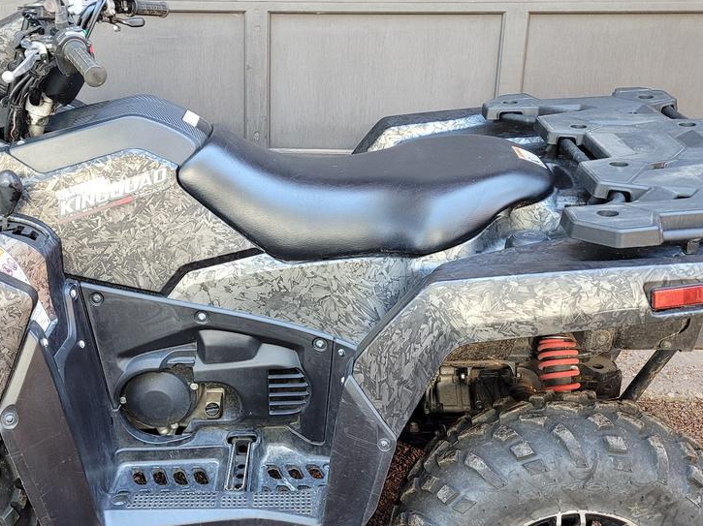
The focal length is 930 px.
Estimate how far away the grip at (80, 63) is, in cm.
153.2
